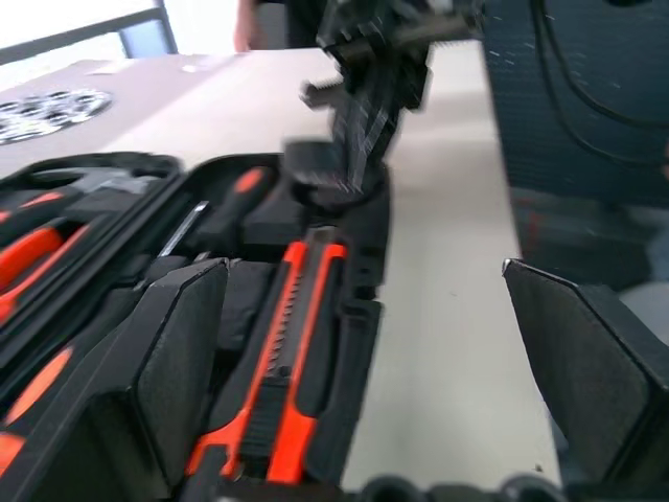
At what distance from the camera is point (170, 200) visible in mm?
252

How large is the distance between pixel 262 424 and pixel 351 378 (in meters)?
0.03

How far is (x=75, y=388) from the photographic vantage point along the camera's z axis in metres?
0.06

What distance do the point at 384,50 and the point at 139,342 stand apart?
0.619 feet

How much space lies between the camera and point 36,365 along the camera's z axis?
0.16m

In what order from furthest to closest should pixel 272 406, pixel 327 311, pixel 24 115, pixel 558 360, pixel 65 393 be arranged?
pixel 24 115, pixel 327 311, pixel 272 406, pixel 558 360, pixel 65 393

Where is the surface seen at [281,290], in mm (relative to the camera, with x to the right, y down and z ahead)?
(-23, 18, 190)

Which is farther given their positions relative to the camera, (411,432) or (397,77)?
(397,77)

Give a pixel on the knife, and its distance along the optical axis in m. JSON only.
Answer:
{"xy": [287, 355], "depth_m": 0.160}

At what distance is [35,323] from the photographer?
17.3 centimetres

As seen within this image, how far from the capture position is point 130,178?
0.952 feet

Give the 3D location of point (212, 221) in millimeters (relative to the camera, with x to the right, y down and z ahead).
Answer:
(-68, -17, 236)

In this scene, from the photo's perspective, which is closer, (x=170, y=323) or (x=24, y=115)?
(x=170, y=323)

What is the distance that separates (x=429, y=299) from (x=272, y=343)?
0.08 metres

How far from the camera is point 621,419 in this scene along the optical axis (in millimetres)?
64

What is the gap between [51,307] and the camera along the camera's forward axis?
0.588ft

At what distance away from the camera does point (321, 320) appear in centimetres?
17.2

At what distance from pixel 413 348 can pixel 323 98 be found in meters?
0.14
